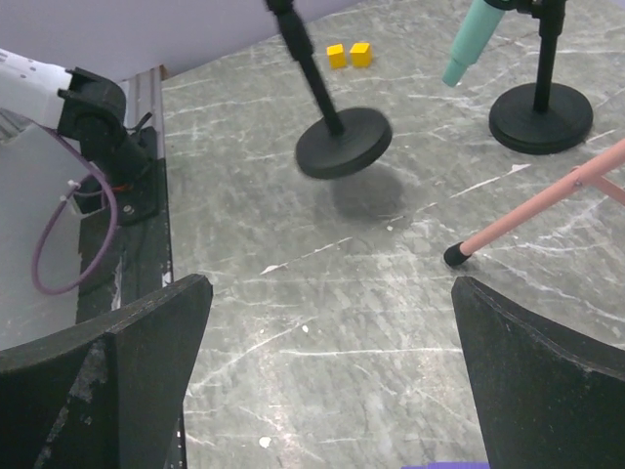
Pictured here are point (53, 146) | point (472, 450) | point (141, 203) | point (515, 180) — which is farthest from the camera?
point (53, 146)

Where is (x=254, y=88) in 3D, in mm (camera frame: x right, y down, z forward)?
(-95, -240, 704)

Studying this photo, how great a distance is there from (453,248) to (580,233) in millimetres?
127

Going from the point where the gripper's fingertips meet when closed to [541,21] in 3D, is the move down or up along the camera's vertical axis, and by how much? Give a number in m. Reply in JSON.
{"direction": "up", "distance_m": 0.224}

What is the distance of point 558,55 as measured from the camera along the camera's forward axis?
55.3 centimetres

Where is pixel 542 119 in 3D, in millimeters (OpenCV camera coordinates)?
(268, -133, 471)

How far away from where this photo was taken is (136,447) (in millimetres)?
104

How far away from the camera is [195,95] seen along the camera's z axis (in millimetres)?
743

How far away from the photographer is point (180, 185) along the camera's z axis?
611 mm

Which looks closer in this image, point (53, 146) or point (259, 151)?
point (259, 151)

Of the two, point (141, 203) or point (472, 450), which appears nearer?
point (472, 450)

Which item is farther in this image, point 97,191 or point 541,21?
point 97,191

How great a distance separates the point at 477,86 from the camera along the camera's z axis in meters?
0.561

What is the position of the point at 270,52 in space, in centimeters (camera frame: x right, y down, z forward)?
(-7.3, -32.4, 76.0)

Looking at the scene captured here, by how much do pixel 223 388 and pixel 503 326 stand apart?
1.185 feet

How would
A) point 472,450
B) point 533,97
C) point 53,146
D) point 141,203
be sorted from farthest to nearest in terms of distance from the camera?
1. point 53,146
2. point 141,203
3. point 533,97
4. point 472,450

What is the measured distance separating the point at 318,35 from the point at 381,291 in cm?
52.7

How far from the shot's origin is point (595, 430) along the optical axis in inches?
2.44

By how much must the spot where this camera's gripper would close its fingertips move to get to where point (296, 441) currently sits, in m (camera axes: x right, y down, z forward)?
(-0.019, 0.159, 0.215)

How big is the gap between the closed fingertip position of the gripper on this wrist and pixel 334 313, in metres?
0.282

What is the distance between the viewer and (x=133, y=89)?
807 millimetres

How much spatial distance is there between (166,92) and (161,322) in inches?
29.42

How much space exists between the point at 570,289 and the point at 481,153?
0.193 m

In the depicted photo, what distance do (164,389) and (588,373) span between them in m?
0.102

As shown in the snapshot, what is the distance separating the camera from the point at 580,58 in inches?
21.15

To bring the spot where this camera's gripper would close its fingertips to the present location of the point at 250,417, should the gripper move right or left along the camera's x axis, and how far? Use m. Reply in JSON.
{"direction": "left", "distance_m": 0.061}

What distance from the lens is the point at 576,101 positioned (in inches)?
18.66
